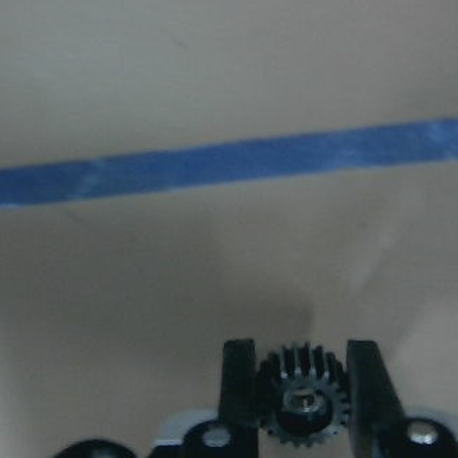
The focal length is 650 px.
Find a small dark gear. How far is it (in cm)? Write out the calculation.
Location: (304, 386)
Edge pixels: (300, 346), (308, 446)
Apparent size = √((308 - 300)² + (446 - 346)²) = 100 px
True size ≈ 2.1 cm
Depth = focal length × true size / apparent size = 650 × 2.1 / 100 = 13.7 cm
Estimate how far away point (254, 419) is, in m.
0.12
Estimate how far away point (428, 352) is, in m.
0.18
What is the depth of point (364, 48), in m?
0.16
